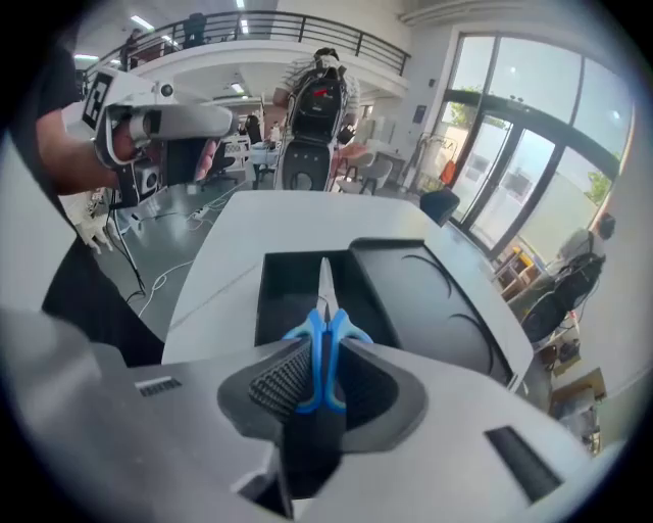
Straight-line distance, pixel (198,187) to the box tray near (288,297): 131 inches.
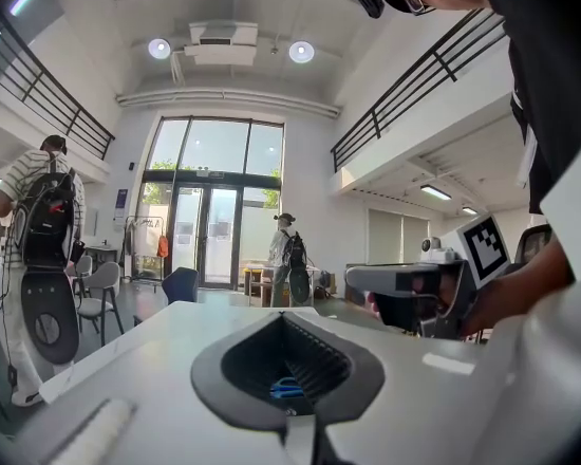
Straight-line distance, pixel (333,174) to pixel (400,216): 112 inches.
